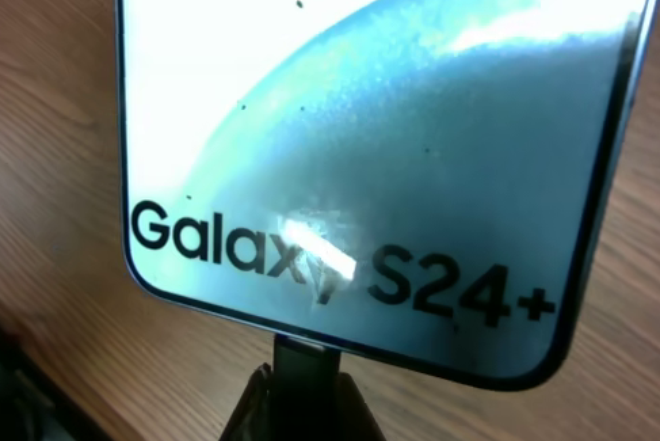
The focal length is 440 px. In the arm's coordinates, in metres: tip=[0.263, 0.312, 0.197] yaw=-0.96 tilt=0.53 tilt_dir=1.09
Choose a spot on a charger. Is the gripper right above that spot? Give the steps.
Charger: at (305, 364)
Where the gripper would land: (399, 296)
Gap right in the image ≈ 0.002 m
Gap up in the image ≈ 0.011 m, after correcting for the viewing angle (in raw pixels, the point is below the landing spot)
Image right, in the arm's axes = (cos(yaw), sin(yaw)) = (cos(-0.96), sin(-0.96)) = (0.574, -0.819)
Image up, in the arm's axes = (-sin(yaw), cos(yaw)) = (0.819, 0.574)
Move = gap right × image right + gap up × image up = 0.002 × (0.574, -0.819) + 0.011 × (0.819, 0.574) = (0.010, 0.005) m
Goal = tip + move = (0.263, 0.312) + (0.010, 0.005) = (0.273, 0.317) m
Length of the move = √(0.010² + 0.005²) = 0.011 m
Lined up (within 0.02 m)? 0.011 < 0.02, so yes
